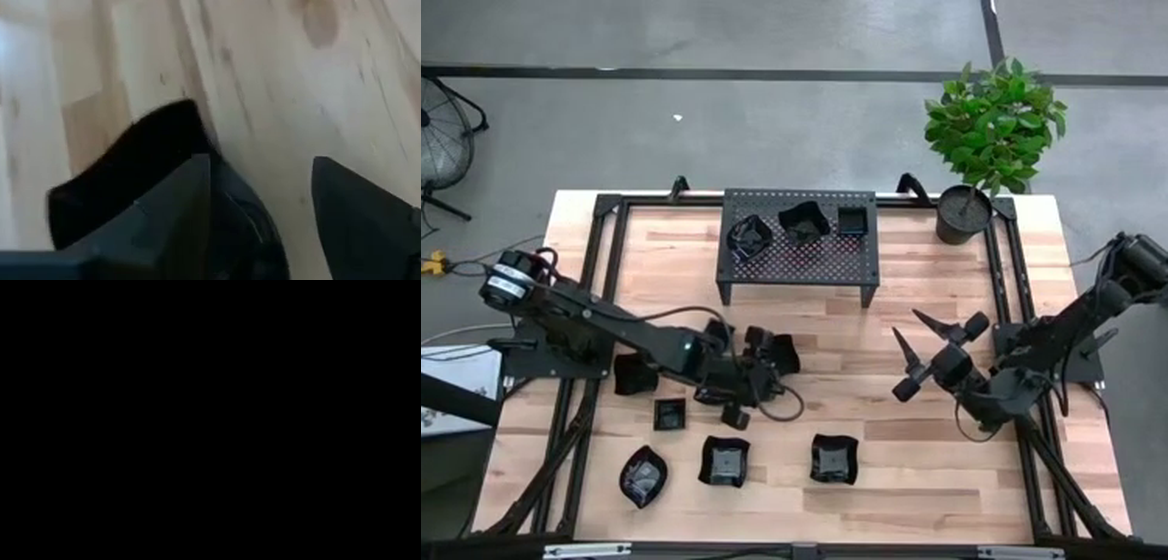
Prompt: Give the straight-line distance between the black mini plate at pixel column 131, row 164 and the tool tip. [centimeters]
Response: About 10.2 cm

